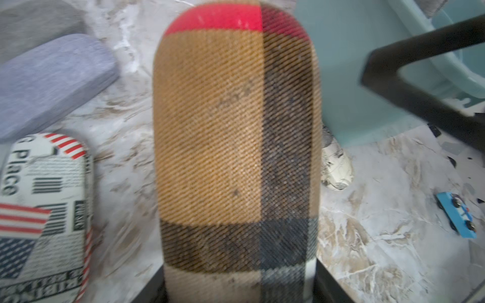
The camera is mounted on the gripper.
Aligning the claw with the plaid case seen at column 236, row 131 in the gripper's own frame takes 1 mm left and 70 mm up.
Distance from the claw tips to the newspaper-print case seen at column 44, row 209 is estimated at 186 mm.
The range from the camera to the plaid case seen at column 236, row 131 is 54 mm.
